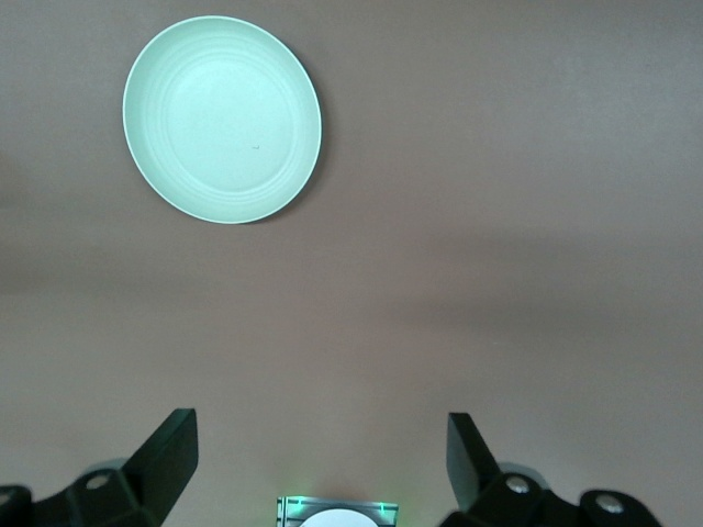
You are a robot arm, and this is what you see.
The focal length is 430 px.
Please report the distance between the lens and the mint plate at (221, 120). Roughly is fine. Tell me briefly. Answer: It's 0.50 m away.
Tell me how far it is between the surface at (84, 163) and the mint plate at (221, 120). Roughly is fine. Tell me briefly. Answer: About 0.18 m.
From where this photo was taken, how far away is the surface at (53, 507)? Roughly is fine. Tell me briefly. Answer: Approximately 0.10 m.
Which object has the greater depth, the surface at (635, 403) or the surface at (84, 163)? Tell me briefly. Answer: Looks like the surface at (635, 403).
